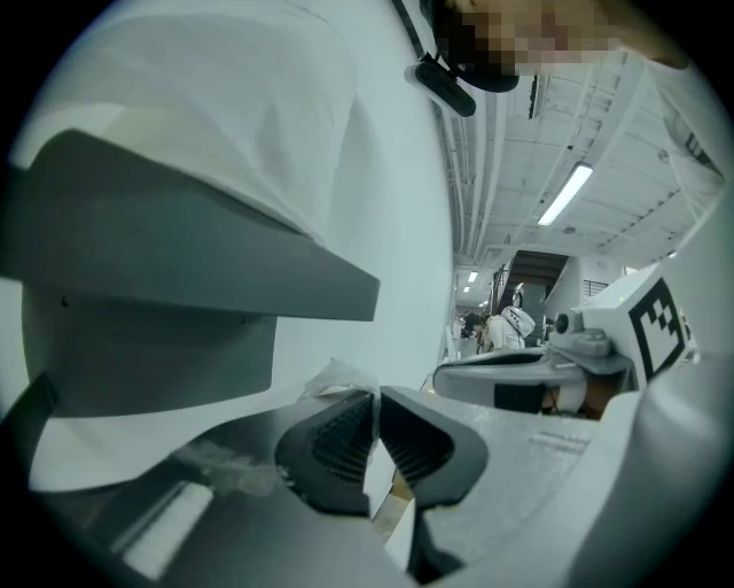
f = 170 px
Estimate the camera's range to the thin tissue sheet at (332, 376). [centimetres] 10.8
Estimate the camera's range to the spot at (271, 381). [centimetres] 13.2
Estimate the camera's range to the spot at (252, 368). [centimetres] 11.6
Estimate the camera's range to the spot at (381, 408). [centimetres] 9.5
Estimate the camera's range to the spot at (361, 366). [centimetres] 28.6
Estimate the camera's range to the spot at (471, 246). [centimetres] 307.0
